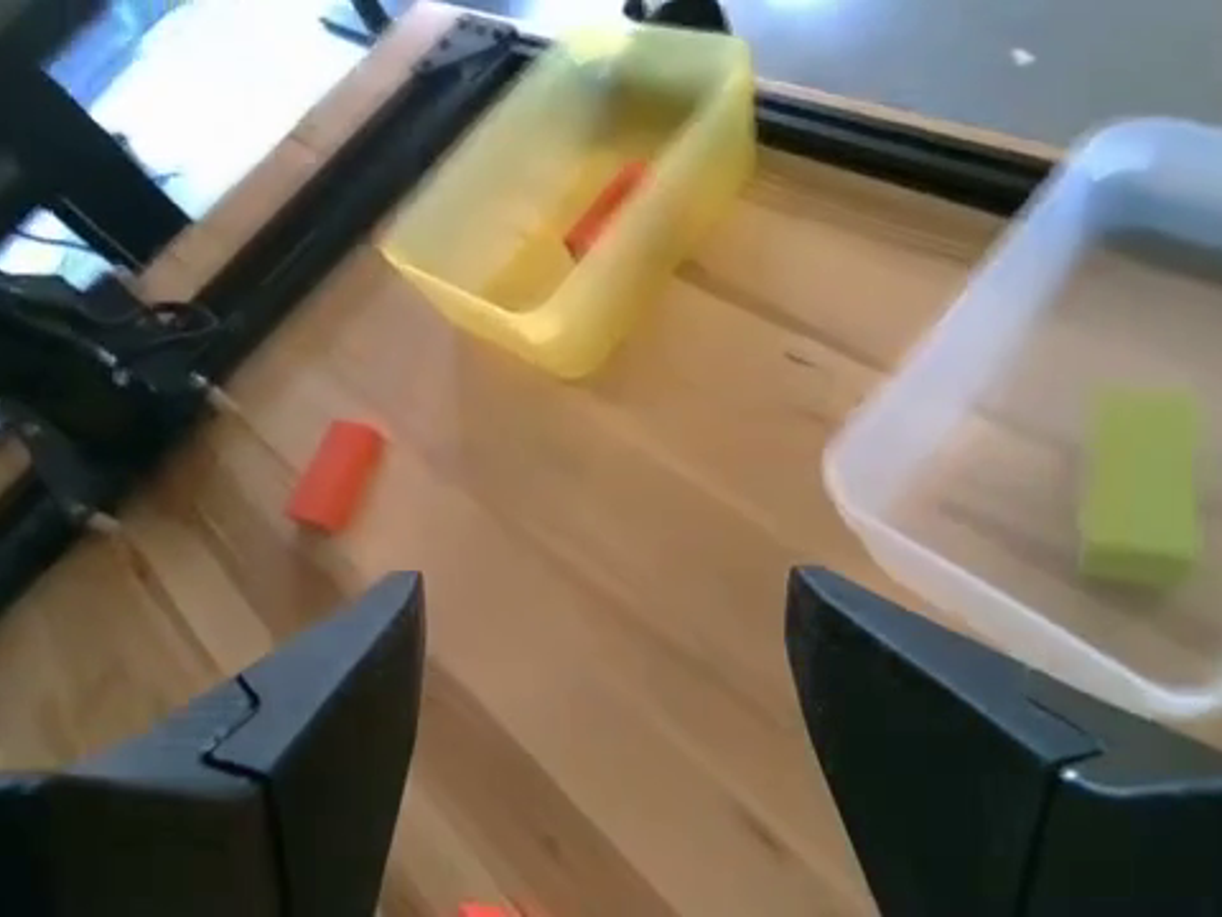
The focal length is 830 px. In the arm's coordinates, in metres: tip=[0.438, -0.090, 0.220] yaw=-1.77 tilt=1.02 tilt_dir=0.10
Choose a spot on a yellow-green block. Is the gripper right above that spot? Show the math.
Yellow-green block: pixel (1139, 513)
Spot straight below the gripper: (846, 854)
Gap right in the picture ~ 0.115 m
Gap up in the picture ~ 0.093 m
Picture right, in the arm's axes = (cos(yaw), sin(yaw)) = (cos(-1.77), sin(-1.77)) = (-0.198, -0.980)
Picture up, in the arm's axes = (-sin(yaw), cos(yaw)) = (0.980, -0.198)
Move = gap right * picture right + gap up * picture up = 0.115 * (-0.198, -0.980) + 0.093 * (0.980, -0.198) = (0.068, -0.131) m
Target = tip + move = (0.438, -0.090) + (0.068, -0.131) = (0.506, -0.221) m
Length of the move = sqrt(0.068**2 + (-0.131)**2) = 0.148 m
Lined up (within 0.02 m)? 0.148 >= 0.02, so no
